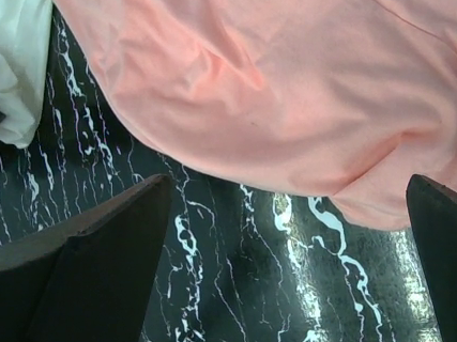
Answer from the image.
Q1. What's the spacing between the jaw tips and the cloth near (338, 47) (mm)?
A1. about 165 millimetres

